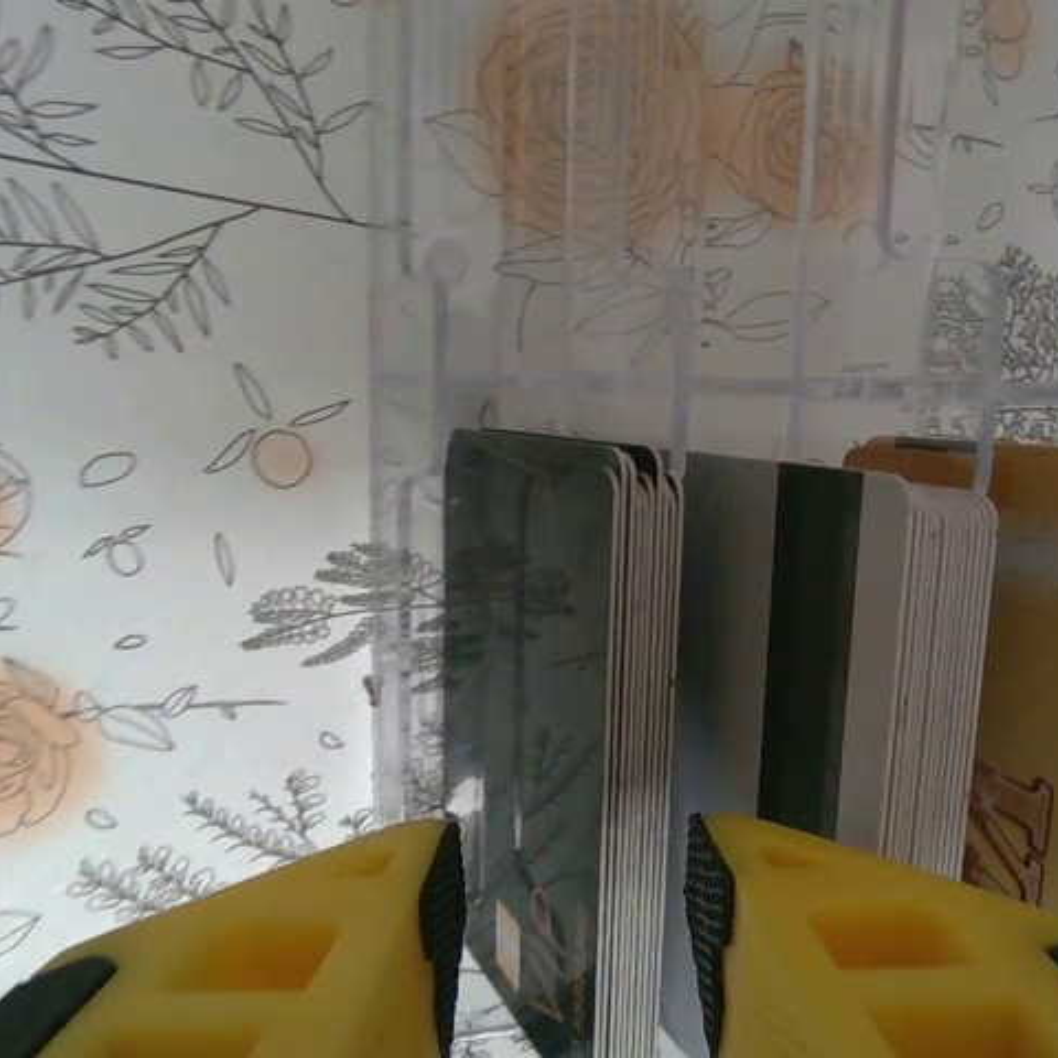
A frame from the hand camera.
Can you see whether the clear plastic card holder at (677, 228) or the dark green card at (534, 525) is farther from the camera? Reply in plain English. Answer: Farther: the clear plastic card holder
